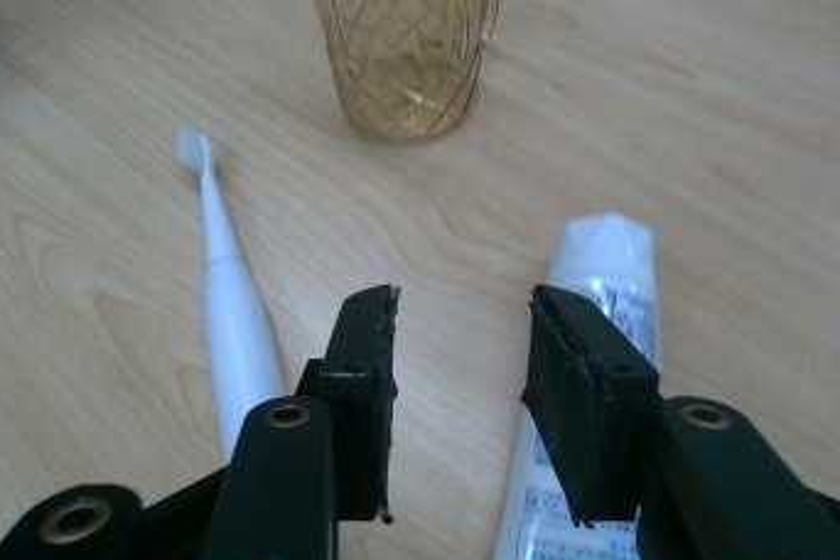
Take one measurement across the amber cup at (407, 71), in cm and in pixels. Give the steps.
Actual size ≈ 6.6 cm
Edge pixels: (332, 71), (477, 71)
Size in the image = 477 − 332 = 145 px
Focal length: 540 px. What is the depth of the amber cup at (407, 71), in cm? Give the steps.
Distance from the camera = focal length × actual size / size in the image = 540 × 6.6 / 145 = 24.6 cm
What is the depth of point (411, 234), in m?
0.239
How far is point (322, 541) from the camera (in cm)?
5.0
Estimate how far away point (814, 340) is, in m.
0.206
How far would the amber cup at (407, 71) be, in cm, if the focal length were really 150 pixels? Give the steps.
Distance from the camera = focal length × actual size / size in the image = 150 × 6.6 / 145 = 6.8 cm
